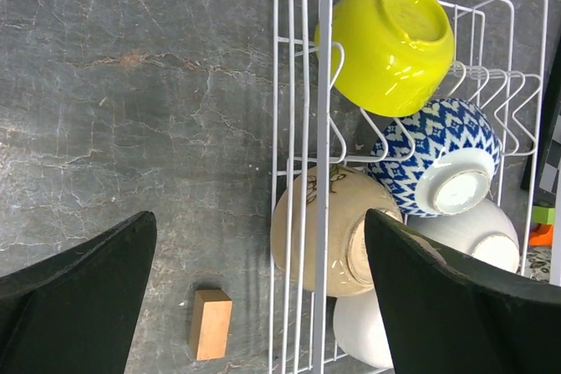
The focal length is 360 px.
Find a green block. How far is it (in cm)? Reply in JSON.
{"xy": [544, 212], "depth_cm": 52.3}
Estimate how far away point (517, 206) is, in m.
0.521
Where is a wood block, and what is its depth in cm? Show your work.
Position in the image: (211, 304)
Edges: (192, 322), (228, 327)
Apparent span = √((228 - 192)² + (327 - 322)²) = 36 px
Actual span ≈ 3.1 cm
Distance = focal length × actual span / apparent span = 360 × 3.1 / 36 = 31.0 cm
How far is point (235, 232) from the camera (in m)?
0.320
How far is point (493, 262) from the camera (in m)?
0.335
